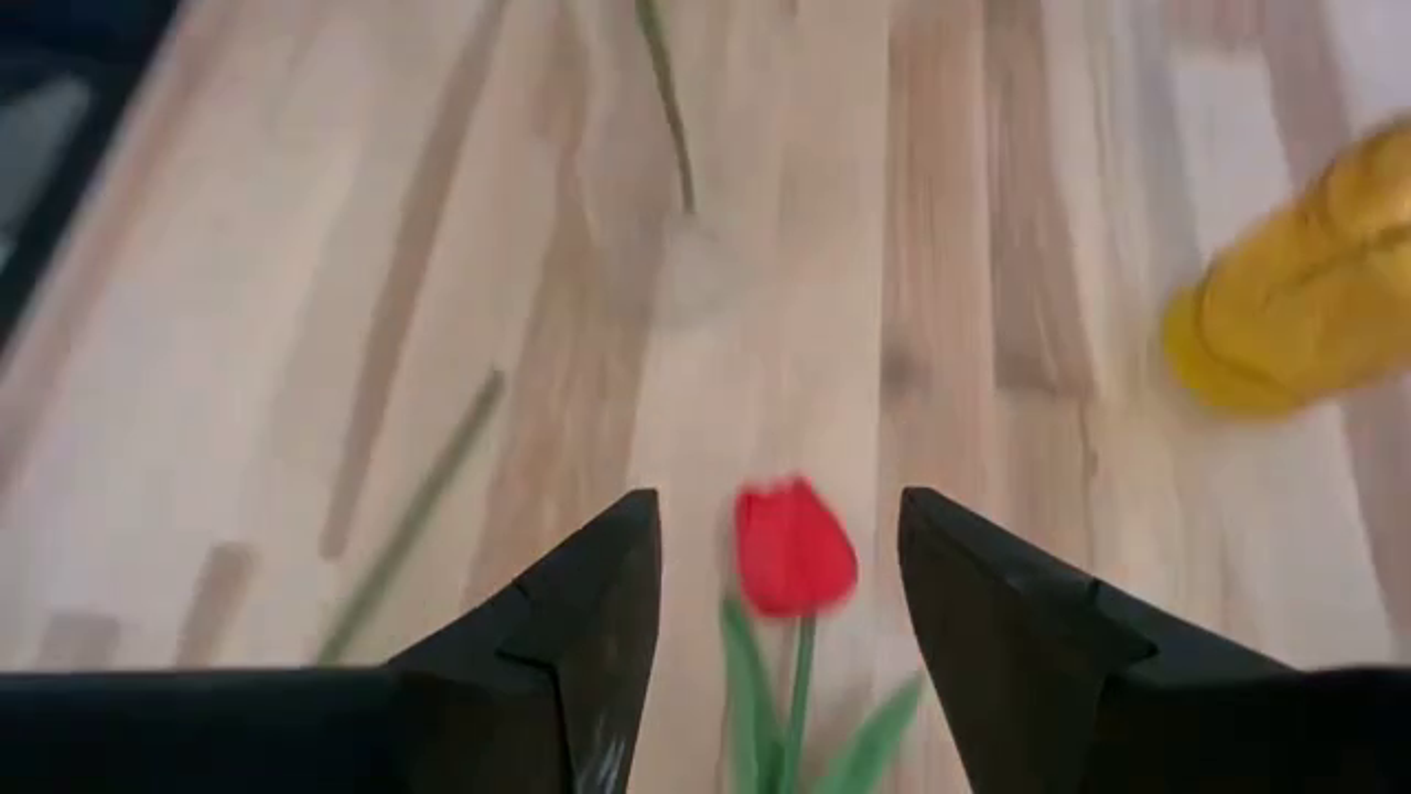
* **the red tulip_width (inches):** 1.4
